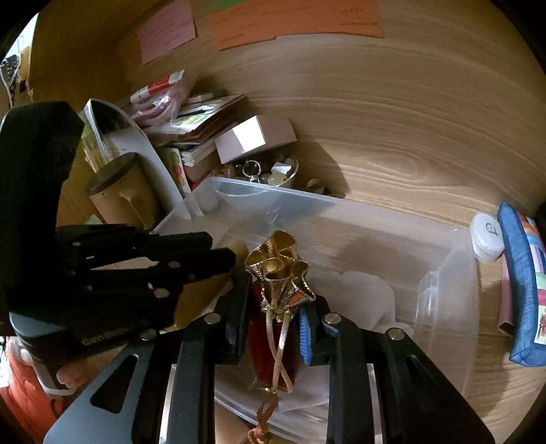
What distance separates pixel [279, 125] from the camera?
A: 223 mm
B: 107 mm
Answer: A: 223 mm
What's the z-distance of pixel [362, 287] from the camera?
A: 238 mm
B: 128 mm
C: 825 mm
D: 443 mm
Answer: B: 128 mm
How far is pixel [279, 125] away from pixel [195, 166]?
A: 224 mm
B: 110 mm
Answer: B: 110 mm
